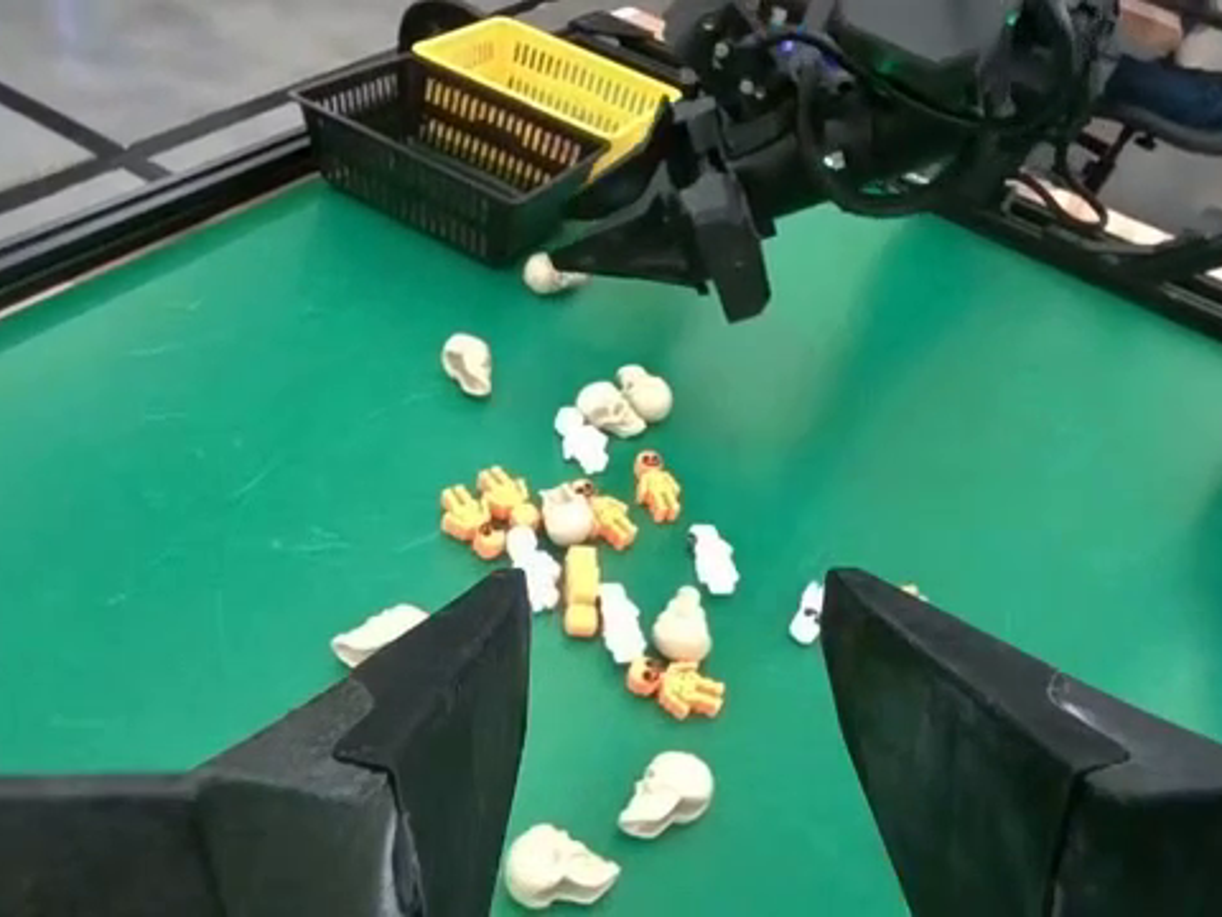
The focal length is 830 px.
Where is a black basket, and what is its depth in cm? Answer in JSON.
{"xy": [416, 115], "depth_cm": 53.4}
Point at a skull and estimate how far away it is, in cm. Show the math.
Pixel: (670, 801)
Edge pixels: (643, 838), (697, 757)
Apparent size = √((697 - 643)² + (838 - 757)²) = 97 px
Actual size ≈ 3.1 cm
Distance = focal length · actual size / apparent size = 830 · 3.1 / 97 = 26.5 cm
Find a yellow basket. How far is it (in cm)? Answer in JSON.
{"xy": [602, 98], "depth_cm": 57.5}
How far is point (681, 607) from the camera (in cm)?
31.1
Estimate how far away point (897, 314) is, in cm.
53.4
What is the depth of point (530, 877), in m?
0.241
